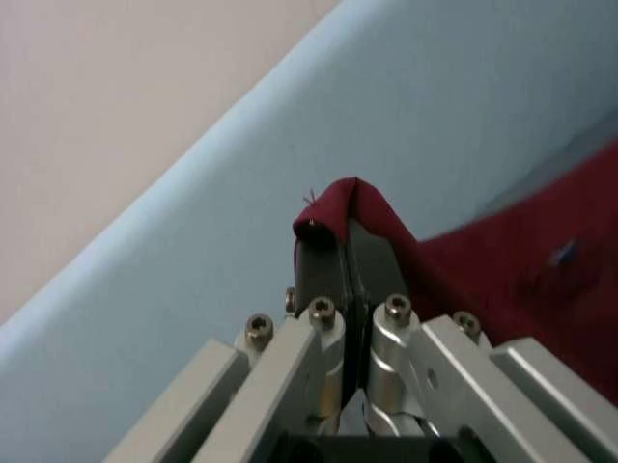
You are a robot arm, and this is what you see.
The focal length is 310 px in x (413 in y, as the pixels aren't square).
Say the depth of the surface at (246, 305).
Looks like 25.6 in.
Which has more distance from the camera: the surface at (524, 32) or the surface at (590, 173)?
the surface at (524, 32)
How far is the surface at (58, 123) from me, looking through this camera?
Roughly 23.9 in from the viewpoint.
